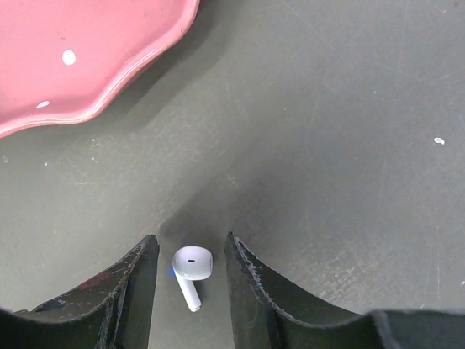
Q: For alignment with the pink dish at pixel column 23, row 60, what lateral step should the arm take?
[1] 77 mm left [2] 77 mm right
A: [1] 77 mm left
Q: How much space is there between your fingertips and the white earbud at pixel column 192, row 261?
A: 9 mm
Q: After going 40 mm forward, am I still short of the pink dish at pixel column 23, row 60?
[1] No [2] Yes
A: [2] Yes
